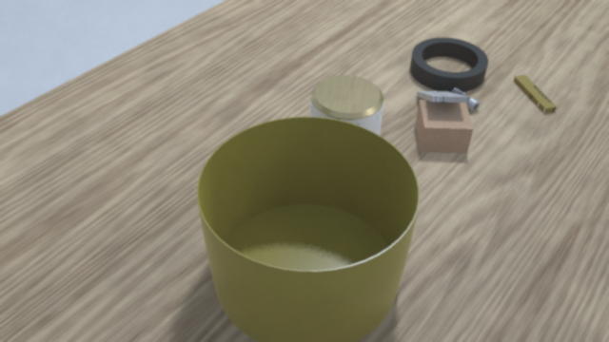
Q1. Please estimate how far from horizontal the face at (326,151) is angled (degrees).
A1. 88°.

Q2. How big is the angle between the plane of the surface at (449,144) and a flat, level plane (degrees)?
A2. 90°.

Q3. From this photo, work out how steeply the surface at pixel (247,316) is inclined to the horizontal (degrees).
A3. 87°.

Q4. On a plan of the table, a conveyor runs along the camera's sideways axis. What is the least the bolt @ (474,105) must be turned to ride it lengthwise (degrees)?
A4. 58°.

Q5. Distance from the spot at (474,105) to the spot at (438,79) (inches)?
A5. 2.4 inches.

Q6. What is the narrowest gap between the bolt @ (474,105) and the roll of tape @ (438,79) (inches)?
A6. 0.2 inches.

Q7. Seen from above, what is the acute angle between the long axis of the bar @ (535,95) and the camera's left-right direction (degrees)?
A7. 74°.

